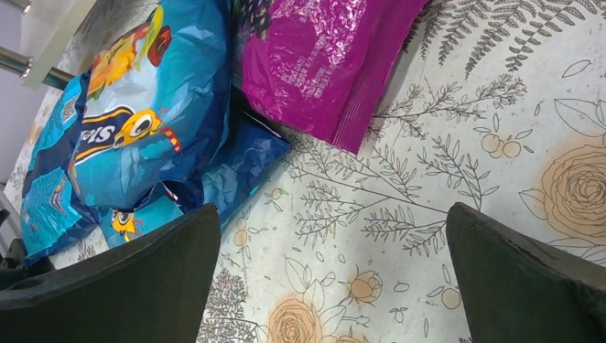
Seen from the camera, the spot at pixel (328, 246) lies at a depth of twenty-three centimetres.
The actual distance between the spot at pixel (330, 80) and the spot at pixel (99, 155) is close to sixteen centimetres.
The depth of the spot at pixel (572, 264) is eight centimetres.
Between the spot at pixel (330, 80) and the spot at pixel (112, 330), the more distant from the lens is the spot at pixel (330, 80).
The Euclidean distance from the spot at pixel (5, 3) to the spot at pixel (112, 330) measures sixty-eight centimetres.
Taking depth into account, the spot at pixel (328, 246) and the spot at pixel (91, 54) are fifty centimetres apart.
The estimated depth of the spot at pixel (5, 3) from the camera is fifty-eight centimetres.
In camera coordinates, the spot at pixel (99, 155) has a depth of twenty-seven centimetres.
